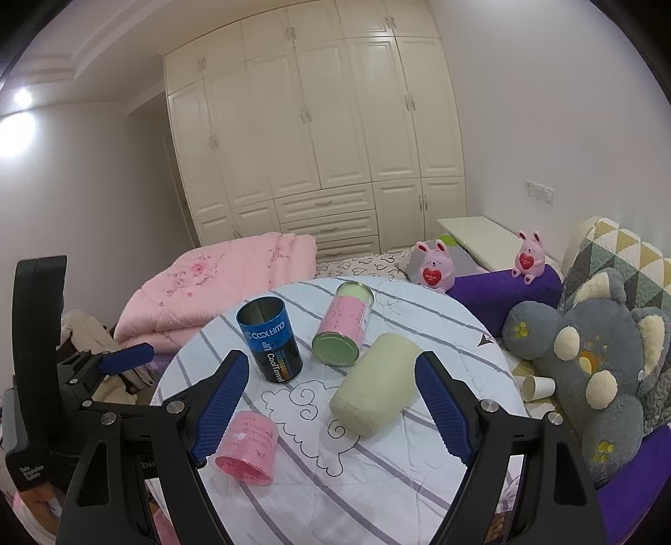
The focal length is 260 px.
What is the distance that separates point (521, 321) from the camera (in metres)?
0.605

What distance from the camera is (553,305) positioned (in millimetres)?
617

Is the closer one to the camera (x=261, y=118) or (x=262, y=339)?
(x=262, y=339)

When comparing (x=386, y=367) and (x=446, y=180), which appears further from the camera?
(x=446, y=180)

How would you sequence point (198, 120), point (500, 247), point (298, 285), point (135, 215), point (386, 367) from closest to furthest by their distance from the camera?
point (386, 367), point (298, 285), point (500, 247), point (198, 120), point (135, 215)

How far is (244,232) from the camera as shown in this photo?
82.55 inches

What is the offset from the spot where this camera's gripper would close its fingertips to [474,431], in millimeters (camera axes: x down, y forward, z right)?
(9, -66, 44)

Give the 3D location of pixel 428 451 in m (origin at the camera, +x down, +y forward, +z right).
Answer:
(0.167, 0.212, 0.100)

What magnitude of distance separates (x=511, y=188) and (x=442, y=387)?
158.5 cm

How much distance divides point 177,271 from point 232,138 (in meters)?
1.193

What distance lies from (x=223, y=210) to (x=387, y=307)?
1981 millimetres

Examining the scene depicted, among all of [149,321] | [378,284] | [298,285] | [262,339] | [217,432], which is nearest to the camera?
[217,432]

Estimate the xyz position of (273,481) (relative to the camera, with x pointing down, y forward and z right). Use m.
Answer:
(0.201, 0.208, -0.059)

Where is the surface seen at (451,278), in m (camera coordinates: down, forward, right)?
(-0.026, 0.681, 0.342)

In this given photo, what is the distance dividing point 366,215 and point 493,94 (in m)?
1.348

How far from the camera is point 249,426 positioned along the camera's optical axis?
0.729 ft

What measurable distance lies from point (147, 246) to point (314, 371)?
3.043 m

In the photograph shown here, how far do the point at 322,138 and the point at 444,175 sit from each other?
0.994m

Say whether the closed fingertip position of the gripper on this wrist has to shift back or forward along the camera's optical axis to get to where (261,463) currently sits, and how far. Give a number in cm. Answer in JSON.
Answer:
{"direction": "forward", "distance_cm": 6.0}

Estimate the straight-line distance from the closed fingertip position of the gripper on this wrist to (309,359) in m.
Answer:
0.257

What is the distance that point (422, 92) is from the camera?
4.744ft

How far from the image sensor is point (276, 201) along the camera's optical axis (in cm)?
196.2

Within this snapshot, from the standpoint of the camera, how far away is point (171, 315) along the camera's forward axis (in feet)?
2.940

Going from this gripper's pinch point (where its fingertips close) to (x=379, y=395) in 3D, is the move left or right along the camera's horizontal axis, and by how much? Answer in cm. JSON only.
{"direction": "right", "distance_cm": 4.6}

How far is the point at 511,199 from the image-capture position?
1.191 meters

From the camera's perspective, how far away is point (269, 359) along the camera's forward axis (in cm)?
31.5

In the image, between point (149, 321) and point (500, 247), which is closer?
point (149, 321)
